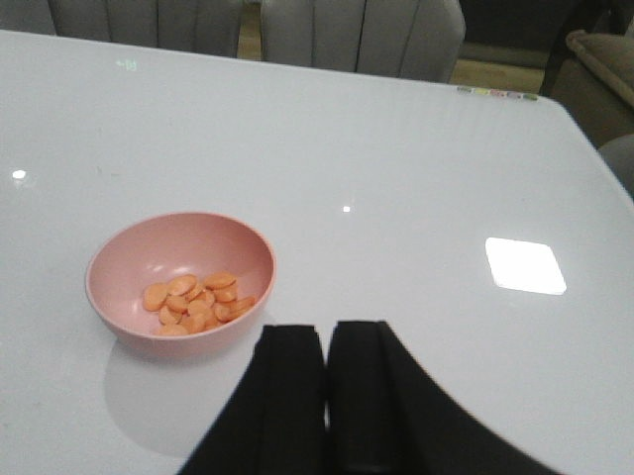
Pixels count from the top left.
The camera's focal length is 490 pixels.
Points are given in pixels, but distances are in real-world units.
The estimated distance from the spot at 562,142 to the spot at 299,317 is 20.4 inches.
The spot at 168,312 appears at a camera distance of 15.1 inches.
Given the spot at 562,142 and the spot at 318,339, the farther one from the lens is the spot at 562,142.
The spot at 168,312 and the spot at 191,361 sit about 1.8 inches from each other.
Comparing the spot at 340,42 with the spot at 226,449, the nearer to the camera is the spot at 226,449.
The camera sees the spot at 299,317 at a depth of 15.9 inches.
